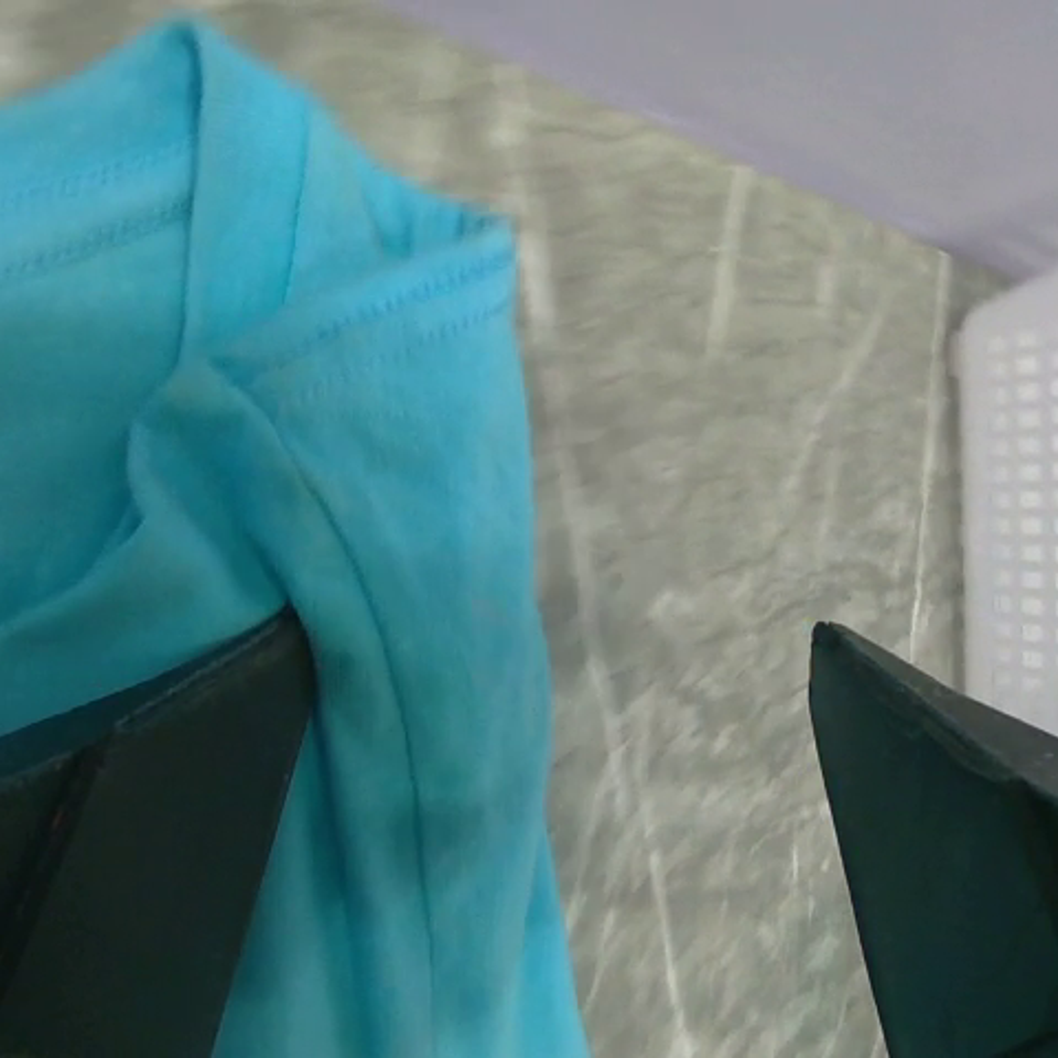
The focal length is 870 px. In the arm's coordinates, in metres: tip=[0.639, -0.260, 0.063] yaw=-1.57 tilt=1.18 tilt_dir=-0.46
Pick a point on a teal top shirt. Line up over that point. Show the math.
Teal top shirt: at (206, 364)
Going straight down, the gripper lands at: (466, 633)
Error right in the image ~ -0.050 m
Error up in the image ~ 0.043 m
Image right, in the arm's axes = (cos(yaw), sin(yaw)) = (cos(-1.57), sin(-1.57)) = (0.001, -1.000)
Image up, in the arm's axes = (-sin(yaw), cos(yaw)) = (1.000, 0.001)
Move = error right * image right + error up * image up = -0.050 * (0.001, -1.000) + 0.043 * (1.000, 0.001) = (0.043, 0.050) m
New position = tip + move = (0.639, -0.260) + (0.043, 0.050) = (0.682, -0.210) m
Distance to move = sqrt(0.043**2 + 0.050**2) = 0.066 m
Lined up before the move (within 0.02 m)? 0.066 >= 0.02, so no
